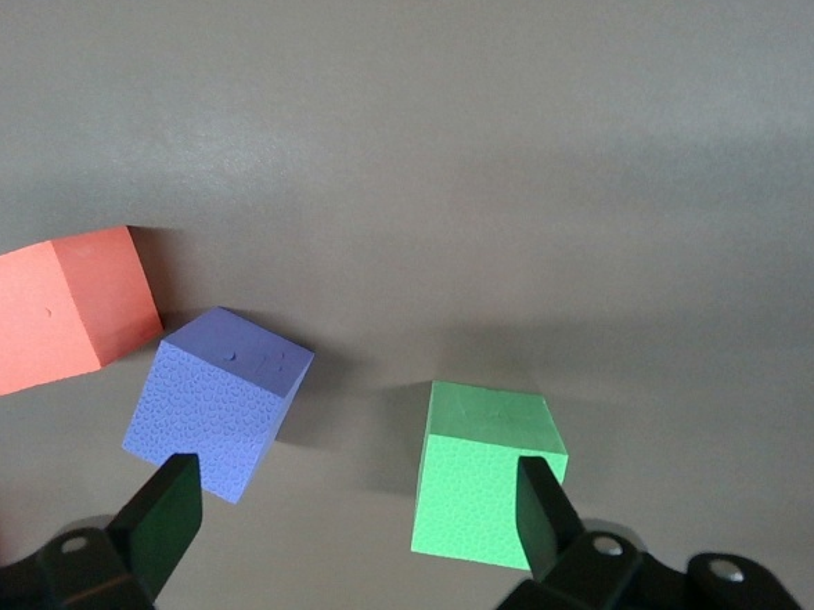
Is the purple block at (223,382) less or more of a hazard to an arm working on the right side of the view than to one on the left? Less
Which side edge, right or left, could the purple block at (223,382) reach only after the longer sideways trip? Right
